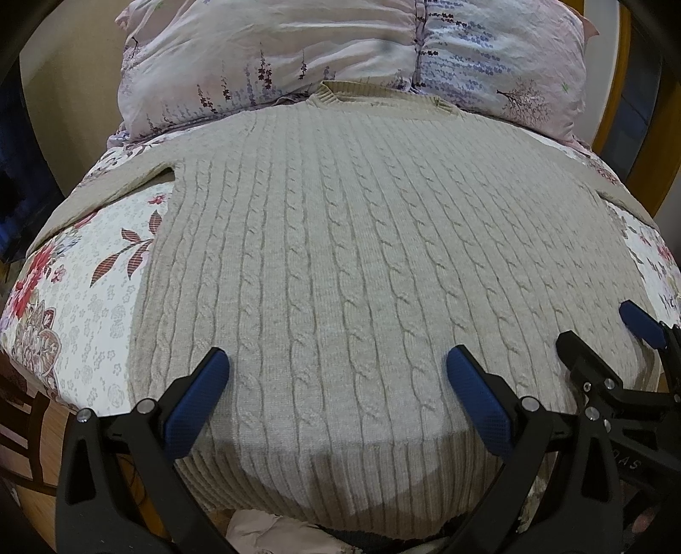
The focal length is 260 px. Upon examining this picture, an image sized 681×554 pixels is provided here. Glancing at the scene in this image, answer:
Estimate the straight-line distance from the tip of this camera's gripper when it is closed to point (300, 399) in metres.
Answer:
0.037

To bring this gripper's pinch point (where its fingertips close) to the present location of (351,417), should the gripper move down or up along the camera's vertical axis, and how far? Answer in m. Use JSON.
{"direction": "down", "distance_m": 0.022}

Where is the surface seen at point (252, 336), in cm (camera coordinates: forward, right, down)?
(11.8, -4.1, 2.7)

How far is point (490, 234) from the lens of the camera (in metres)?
0.159

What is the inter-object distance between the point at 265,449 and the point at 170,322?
8.4 centimetres

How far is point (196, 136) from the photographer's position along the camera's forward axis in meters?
0.278

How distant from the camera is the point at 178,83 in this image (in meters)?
0.259

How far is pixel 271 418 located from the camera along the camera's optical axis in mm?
96

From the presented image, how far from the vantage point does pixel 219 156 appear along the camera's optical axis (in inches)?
8.97

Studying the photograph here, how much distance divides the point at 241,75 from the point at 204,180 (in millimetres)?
223

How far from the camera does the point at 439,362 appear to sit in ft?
0.359

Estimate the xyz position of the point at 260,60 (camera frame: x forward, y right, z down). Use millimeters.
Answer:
(264, -112, -310)

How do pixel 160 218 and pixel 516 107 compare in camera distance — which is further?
pixel 516 107

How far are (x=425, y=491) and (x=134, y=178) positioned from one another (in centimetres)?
36.1

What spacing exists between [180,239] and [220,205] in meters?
0.040

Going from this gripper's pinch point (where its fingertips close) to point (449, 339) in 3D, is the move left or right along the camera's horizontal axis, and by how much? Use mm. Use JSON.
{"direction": "right", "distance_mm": 53}

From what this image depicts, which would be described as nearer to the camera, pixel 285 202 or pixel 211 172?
pixel 285 202

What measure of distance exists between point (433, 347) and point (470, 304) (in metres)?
0.034

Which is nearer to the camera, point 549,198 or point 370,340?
point 370,340

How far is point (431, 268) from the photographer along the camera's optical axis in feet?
0.459

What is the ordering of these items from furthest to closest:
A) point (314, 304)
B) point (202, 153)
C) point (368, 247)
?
point (202, 153) → point (368, 247) → point (314, 304)

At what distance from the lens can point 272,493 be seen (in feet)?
0.260

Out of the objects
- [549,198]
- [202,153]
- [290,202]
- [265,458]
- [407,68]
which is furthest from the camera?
[407,68]

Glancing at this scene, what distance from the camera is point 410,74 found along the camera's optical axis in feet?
1.069

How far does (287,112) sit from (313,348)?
325mm

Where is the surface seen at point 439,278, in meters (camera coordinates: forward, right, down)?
(0.136, 0.055, 0.000)

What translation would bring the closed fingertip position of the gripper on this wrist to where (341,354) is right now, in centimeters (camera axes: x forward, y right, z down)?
(-1.7, 0.1, -0.1)
